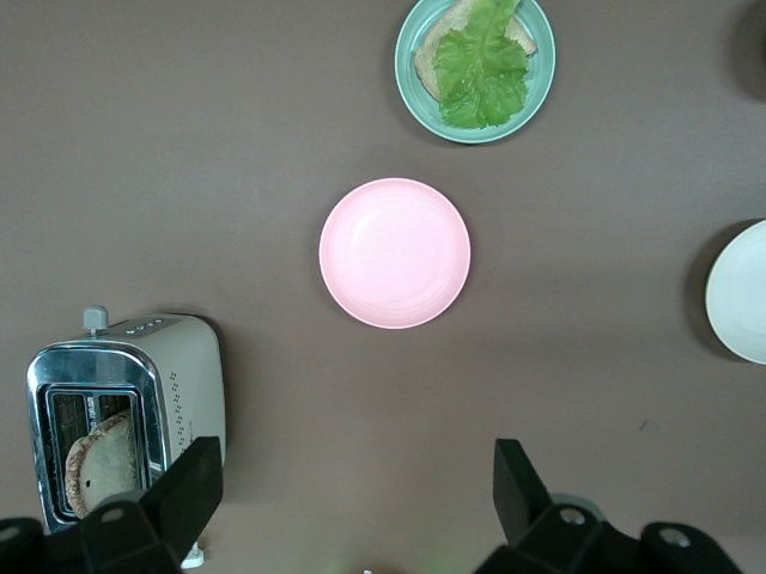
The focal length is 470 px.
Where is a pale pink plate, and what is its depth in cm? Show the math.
Position in the image: (395, 251)
Edges: (318, 254), (470, 254)
Size in pixels = 470 - 318 = 152 px
Physical size ≈ 20.4 cm
Distance from the camera = focal length · physical size / size in pixels = 470 · 20.4 / 152 = 63.1 cm
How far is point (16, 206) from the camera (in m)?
0.65
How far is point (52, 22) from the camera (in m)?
0.61
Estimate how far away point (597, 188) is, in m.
0.61
